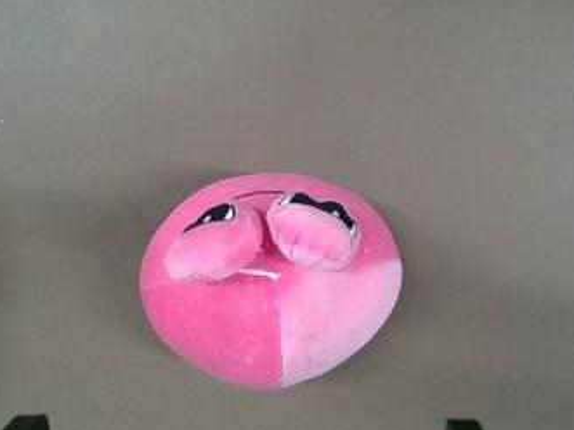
How far is the toy at (273, 283) from me, looking through this camera?
That's 41.7 cm.
Can you tell how far the point at (378, 163) is from the camera?
55.0 cm, roughly.
distance the toy at (273, 283) and the point at (130, 234)
Looks like 19.2 cm.
What's the camera's distance to the point at (130, 234)?
56.4 cm from the camera.
